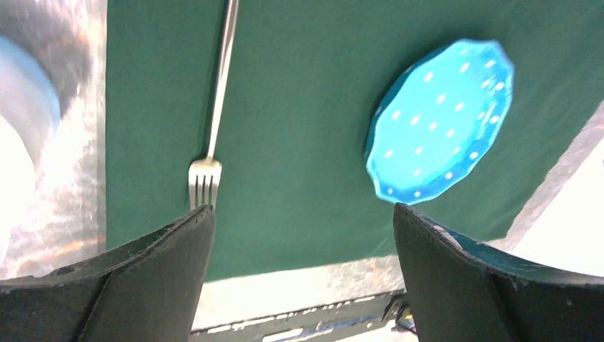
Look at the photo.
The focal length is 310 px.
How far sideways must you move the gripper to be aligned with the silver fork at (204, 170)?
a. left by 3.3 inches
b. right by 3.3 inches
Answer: a
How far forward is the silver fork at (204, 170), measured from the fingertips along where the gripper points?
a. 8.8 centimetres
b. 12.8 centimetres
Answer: a
